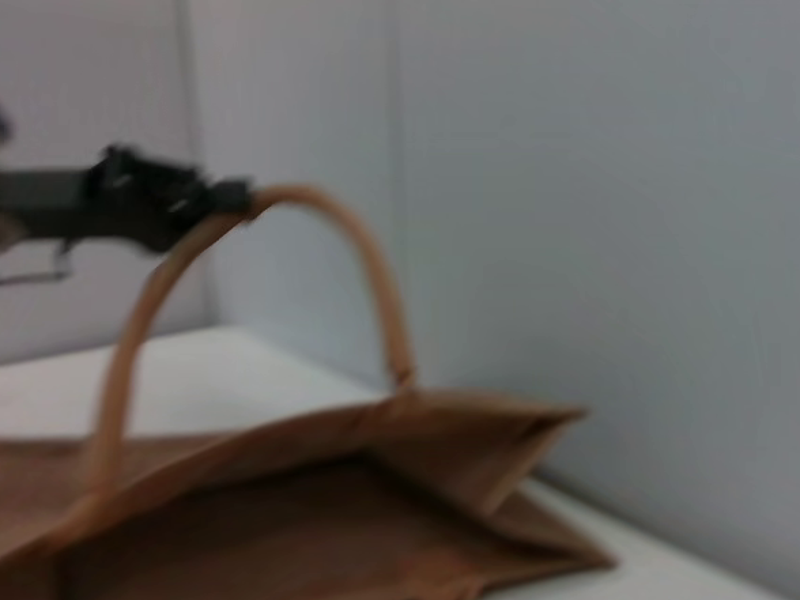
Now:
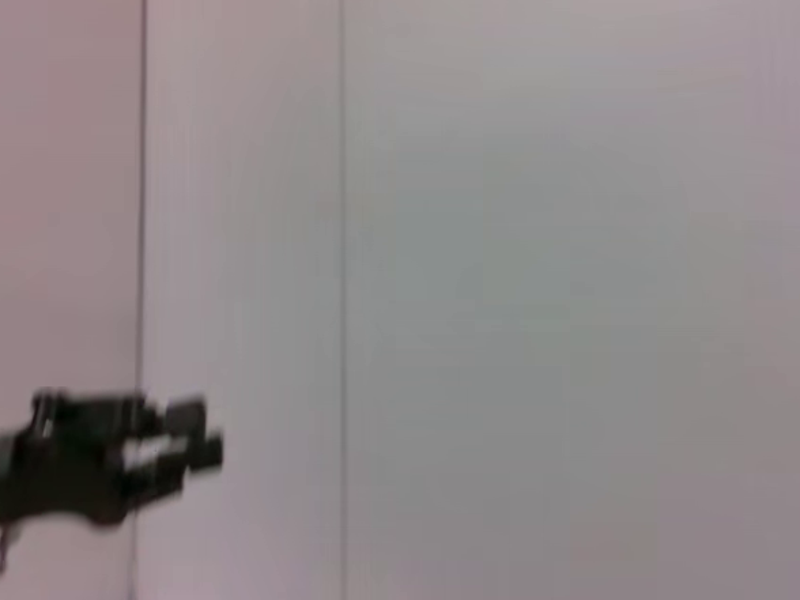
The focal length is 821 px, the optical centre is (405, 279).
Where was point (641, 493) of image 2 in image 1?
[691, 161]
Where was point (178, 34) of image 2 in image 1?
out of view
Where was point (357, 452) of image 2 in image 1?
[408, 143]
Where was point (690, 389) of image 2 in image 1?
[755, 49]
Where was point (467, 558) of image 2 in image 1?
[514, 236]
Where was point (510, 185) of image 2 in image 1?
out of view
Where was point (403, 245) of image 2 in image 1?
out of view
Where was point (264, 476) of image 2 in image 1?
[319, 173]
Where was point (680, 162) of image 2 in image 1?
out of view
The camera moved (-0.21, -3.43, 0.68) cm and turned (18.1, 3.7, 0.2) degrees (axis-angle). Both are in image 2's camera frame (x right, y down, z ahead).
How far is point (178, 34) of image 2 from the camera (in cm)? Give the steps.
Match in image 1: out of view, so can't triangulate
Depth: about 85.5 cm
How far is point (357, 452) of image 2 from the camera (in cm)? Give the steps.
Match in image 1: (408, 143)
Lens distortion: small
Without the rotation = (408, 143) rotated by (-18.1, -3.7, -0.2) degrees = (355, 405)
Parallax in y = 405 - 452 = -47 px
Pixels from centre = 405 - 279 = 126 px
Depth = (focal length * move down - pixels from centre * move ahead) / parallax = (821 * (-3.43) - 126 * 0.68) / (-47) = (-2816.03 - 85.68) / (-47) = -2901.71 / (-47) = 61.7 cm
